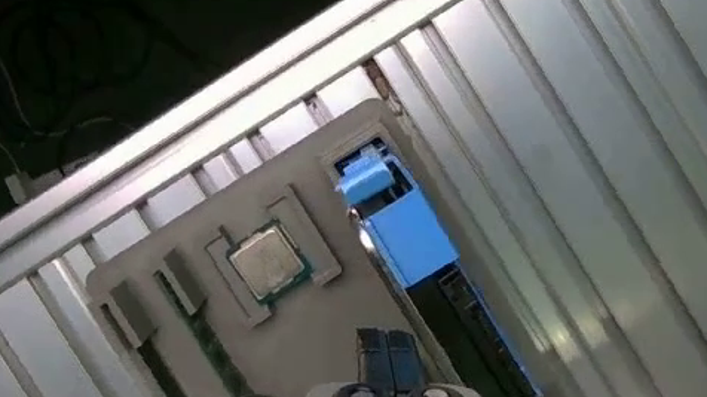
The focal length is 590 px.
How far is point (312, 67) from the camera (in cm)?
34.7
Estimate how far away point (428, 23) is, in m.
0.35
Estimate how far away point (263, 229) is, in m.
0.33
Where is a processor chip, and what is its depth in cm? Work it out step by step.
Location: (268, 260)
Edge pixels: (251, 237), (285, 287)
Size in the image = sqrt((285 - 251)^2 + (287 - 237)^2) = 60 px
Physical size ≈ 3.4 cm
Depth = focal length * physical size / size in the image = 590 * 3.4 / 60 = 33.4 cm
